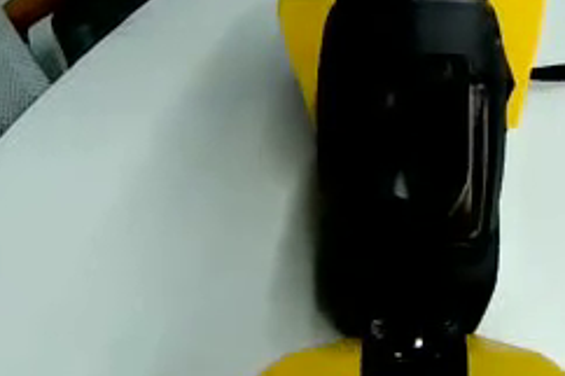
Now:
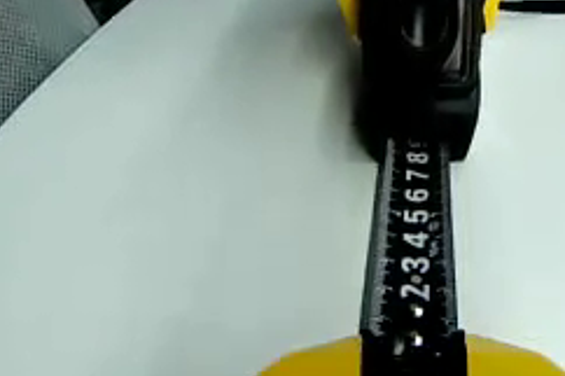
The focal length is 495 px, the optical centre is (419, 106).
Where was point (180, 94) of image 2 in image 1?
[119, 200]
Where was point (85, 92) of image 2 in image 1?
[20, 182]
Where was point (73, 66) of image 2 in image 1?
[14, 141]
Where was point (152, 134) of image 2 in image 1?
[82, 259]
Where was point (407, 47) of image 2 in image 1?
[392, 211]
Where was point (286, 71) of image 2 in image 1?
[246, 172]
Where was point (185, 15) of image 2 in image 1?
[141, 76]
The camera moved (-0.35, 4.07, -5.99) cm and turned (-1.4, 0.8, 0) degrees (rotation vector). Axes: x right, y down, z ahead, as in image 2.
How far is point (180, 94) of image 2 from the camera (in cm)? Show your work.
In image 1: (119, 200)
Lens distortion: too large to triangulate
Depth by eye ~ 23.4 cm
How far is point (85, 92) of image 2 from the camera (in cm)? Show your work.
In image 1: (20, 182)
Lens distortion: too large to triangulate
Depth by eye ~ 23.8 cm
